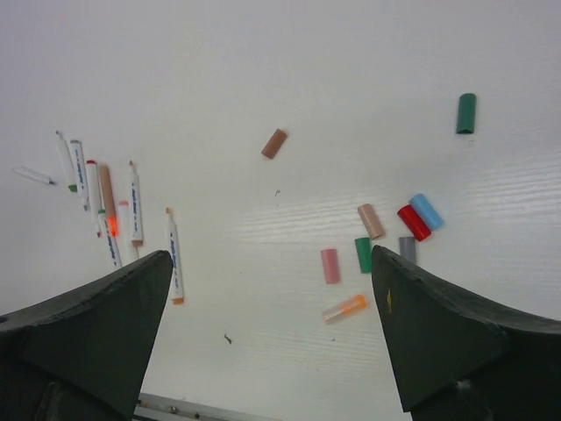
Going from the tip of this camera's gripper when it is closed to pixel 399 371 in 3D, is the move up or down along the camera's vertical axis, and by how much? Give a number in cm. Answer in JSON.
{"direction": "down", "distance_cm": 3.4}

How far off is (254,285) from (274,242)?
49 millimetres

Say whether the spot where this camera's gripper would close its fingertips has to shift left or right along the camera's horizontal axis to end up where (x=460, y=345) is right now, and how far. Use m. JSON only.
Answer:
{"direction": "right", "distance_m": 0.045}

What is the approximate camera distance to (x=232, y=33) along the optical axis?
1.306ft

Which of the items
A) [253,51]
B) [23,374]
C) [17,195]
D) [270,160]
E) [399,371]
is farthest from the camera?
[17,195]

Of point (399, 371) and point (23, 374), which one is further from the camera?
point (399, 371)

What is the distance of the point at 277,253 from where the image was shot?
343mm

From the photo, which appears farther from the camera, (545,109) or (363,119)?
(363,119)

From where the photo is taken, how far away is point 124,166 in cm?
45.9

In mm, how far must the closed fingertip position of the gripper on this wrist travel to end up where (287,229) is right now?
192

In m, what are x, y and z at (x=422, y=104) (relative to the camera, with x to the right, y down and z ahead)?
(0.121, -0.093, 0.295)

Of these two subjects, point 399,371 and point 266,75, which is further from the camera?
point 266,75

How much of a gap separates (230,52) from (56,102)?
33.9cm

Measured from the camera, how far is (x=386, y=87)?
12.24 inches

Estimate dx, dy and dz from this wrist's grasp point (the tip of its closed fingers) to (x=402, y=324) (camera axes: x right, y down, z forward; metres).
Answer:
(0.044, 0.017, -0.038)

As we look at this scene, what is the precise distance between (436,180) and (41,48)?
67.1 centimetres

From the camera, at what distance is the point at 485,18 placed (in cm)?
27.9

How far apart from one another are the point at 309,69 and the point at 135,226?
0.277m

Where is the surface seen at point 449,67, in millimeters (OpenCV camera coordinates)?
(141, -122, 288)

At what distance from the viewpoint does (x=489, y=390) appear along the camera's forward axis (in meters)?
0.067

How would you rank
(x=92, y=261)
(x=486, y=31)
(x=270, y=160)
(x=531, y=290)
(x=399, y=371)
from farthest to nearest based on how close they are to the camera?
(x=92, y=261), (x=270, y=160), (x=486, y=31), (x=531, y=290), (x=399, y=371)

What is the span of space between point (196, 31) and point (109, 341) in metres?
0.423

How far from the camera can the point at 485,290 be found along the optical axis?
0.854ft

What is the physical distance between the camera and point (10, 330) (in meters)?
0.067

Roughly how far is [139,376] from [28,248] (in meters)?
0.554

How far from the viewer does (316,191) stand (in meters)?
0.331

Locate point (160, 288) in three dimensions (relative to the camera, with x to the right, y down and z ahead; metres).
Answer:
(-0.048, 0.030, 0.137)
